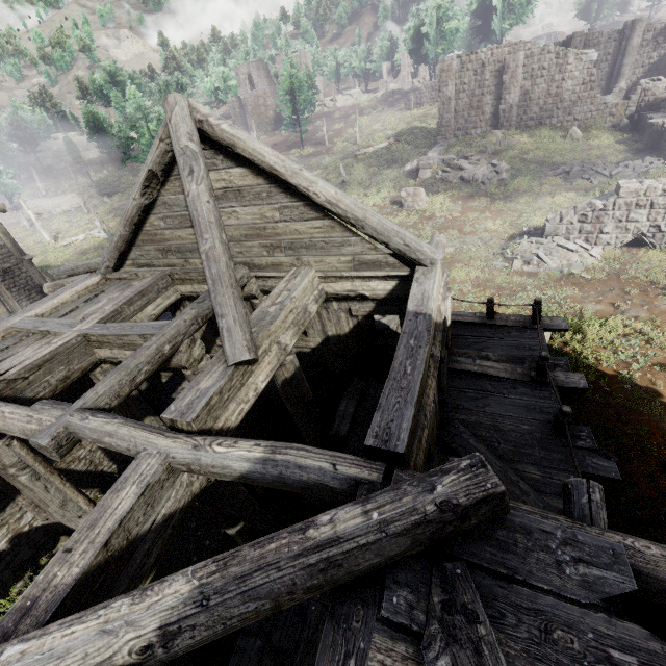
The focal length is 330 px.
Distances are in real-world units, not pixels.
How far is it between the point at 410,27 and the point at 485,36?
11.0 meters

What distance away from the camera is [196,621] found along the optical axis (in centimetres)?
204

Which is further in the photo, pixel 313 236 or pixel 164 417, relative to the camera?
pixel 313 236

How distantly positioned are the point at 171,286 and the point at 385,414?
702 cm

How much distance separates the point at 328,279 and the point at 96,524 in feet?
17.6

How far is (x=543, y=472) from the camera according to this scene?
19.1 feet

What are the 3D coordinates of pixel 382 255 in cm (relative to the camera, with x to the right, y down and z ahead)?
(93, -146, 628)

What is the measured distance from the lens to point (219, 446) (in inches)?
135

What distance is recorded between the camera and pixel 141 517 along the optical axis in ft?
10.7

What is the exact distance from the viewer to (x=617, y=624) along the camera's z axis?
6.97 feet

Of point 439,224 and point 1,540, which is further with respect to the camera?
point 439,224

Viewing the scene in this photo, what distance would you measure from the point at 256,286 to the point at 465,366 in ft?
17.4

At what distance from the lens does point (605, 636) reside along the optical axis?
208cm

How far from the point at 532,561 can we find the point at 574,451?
476cm

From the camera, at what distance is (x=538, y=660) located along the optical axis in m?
2.00

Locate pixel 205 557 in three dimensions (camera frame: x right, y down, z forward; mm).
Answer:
(-3021, 5314, 7891)

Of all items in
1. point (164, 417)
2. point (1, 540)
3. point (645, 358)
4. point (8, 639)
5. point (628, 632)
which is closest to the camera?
point (628, 632)

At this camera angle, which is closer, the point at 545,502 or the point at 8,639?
the point at 8,639

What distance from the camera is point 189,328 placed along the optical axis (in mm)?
5949

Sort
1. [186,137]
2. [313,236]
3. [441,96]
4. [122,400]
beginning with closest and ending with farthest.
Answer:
[122,400] → [186,137] → [313,236] → [441,96]

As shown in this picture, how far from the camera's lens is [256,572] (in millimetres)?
2137

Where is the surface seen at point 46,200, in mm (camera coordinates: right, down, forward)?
(-42751, -19785, 49656)

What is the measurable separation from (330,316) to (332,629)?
20.2 ft
